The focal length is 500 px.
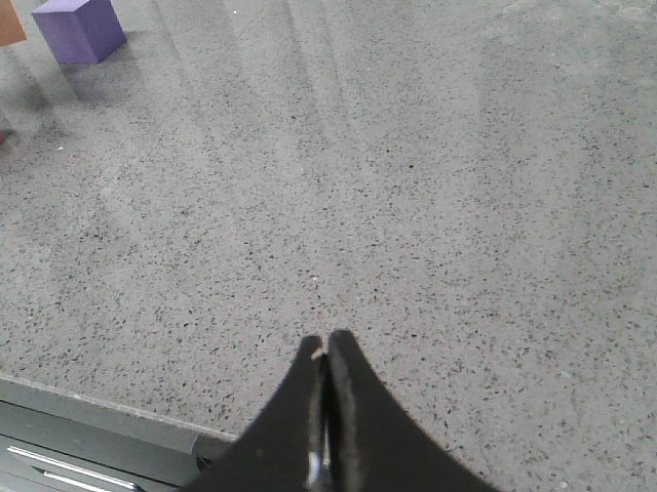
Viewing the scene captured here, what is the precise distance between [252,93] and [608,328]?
35.9cm

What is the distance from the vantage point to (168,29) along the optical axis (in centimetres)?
62.7

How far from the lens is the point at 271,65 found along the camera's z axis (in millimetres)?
519

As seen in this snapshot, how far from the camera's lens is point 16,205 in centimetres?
40.8

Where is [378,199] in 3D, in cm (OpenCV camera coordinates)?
(3.7, -2.4, 35.0)

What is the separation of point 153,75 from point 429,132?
0.314 meters

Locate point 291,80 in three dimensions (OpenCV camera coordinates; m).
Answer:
(-0.033, -0.149, 0.490)

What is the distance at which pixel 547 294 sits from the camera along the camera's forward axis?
0.275 meters

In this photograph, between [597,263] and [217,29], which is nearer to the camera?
[597,263]

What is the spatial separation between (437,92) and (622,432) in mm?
302

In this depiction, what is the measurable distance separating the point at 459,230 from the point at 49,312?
262 millimetres

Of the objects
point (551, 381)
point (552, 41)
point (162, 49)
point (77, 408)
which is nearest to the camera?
point (551, 381)

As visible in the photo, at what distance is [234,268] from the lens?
1.064ft

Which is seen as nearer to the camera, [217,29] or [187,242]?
[187,242]

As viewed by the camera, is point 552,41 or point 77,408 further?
point 552,41

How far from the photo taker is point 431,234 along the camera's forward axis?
1.048ft

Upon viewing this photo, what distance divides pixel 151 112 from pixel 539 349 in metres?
0.397

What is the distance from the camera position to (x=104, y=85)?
53.9cm

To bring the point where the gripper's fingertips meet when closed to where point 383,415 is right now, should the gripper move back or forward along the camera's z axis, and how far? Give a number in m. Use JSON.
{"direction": "back", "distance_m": 0.038}

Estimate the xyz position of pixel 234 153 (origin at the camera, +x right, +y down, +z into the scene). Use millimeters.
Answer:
(-75, -67, 417)

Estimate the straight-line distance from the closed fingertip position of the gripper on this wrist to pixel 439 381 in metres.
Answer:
0.148

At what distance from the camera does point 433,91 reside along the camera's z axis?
17.29 inches

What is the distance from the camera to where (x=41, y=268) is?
351 millimetres

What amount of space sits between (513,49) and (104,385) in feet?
1.421

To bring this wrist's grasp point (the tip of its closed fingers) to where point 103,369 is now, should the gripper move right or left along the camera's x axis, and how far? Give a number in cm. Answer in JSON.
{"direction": "left", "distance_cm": 12.6}

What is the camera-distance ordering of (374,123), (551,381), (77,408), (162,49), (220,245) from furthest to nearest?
(162,49), (374,123), (220,245), (77,408), (551,381)

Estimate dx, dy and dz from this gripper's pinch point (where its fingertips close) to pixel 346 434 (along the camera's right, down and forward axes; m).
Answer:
(0.000, -0.002, -0.039)
